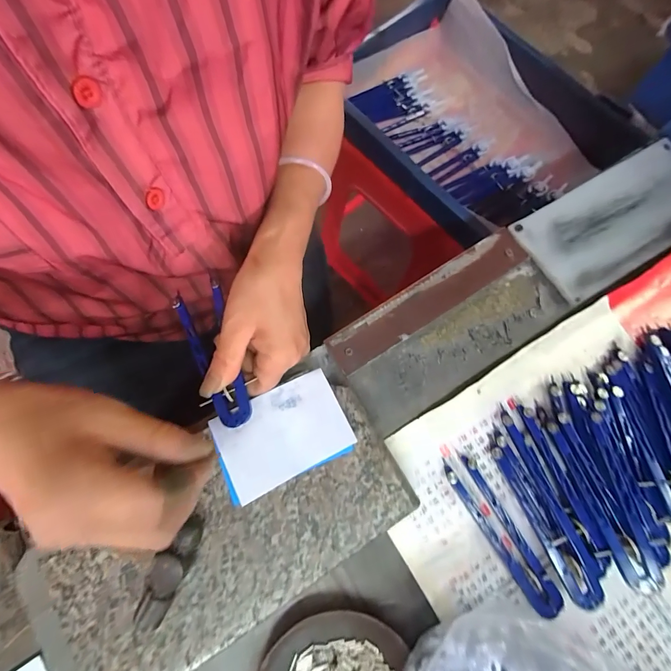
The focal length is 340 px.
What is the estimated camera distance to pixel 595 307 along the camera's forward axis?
1.003 feet

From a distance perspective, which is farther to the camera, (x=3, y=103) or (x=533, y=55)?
(x=533, y=55)

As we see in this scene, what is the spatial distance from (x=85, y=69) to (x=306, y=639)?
35.7 centimetres

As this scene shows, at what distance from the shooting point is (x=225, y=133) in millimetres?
204

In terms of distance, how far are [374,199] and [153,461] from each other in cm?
53.5

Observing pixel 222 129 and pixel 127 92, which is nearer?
pixel 127 92

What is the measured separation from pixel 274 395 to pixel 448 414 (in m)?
0.144

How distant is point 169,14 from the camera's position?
14.4cm

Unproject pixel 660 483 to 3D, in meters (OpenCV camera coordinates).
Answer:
(0.247, 0.112, 0.257)

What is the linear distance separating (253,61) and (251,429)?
0.229m

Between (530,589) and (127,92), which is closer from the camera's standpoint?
(127,92)

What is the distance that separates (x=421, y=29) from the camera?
1.913ft

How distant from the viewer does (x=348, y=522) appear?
0.242m

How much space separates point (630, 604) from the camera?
25.7 centimetres

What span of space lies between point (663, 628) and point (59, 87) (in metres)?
0.504

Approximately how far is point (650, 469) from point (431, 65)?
2.196 feet

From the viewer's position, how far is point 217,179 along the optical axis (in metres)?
0.219

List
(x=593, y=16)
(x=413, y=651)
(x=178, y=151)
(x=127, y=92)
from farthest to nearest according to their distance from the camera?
1. (x=593, y=16)
2. (x=413, y=651)
3. (x=178, y=151)
4. (x=127, y=92)

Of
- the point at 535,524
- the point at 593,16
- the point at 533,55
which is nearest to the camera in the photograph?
the point at 535,524

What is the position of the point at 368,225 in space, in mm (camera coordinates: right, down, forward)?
(99, -335, 1022)

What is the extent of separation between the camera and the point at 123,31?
0.456ft

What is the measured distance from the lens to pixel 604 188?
1.079 ft

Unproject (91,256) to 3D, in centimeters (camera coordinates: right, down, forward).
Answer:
(-14.6, -4.7, 20.1)
